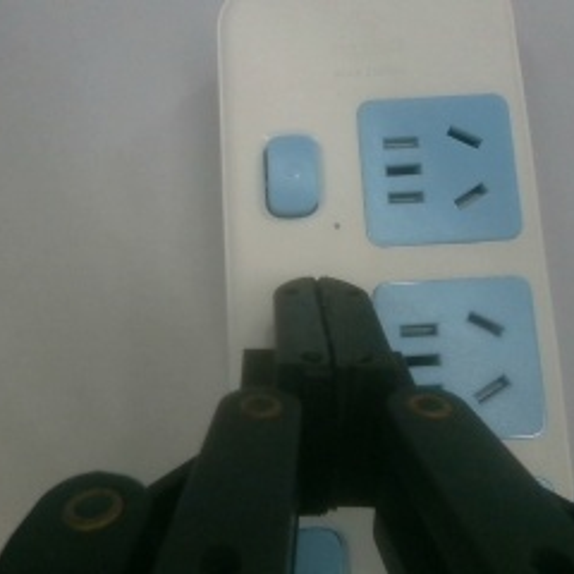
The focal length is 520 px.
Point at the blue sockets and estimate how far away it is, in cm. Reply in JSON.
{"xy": [438, 168], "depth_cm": 11.6}
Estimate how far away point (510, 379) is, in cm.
10.9
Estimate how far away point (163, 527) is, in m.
0.061
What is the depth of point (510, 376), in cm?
10.9
